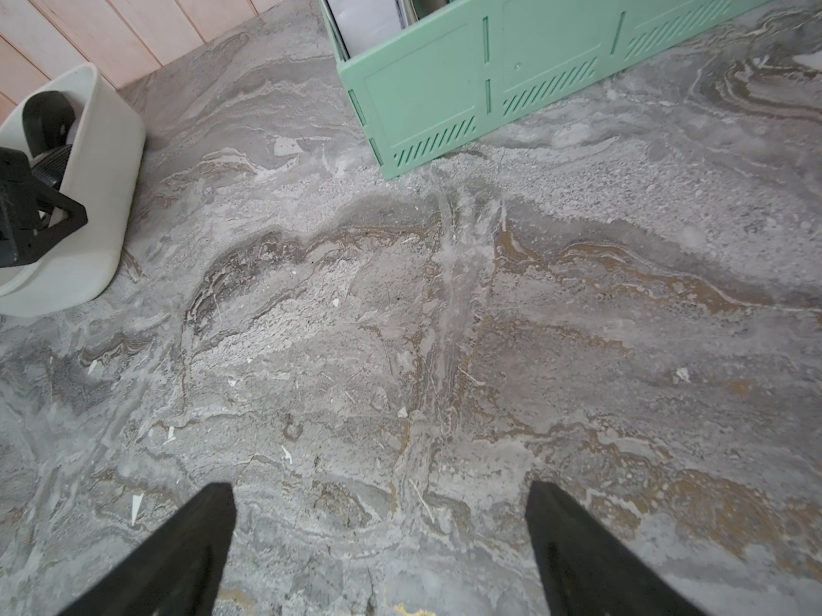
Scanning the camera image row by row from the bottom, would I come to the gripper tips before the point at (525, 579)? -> No
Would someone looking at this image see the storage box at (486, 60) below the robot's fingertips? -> No
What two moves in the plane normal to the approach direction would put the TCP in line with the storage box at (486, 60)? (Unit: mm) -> 60 mm right, 117 mm up
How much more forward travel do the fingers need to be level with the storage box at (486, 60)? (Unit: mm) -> About 183 mm
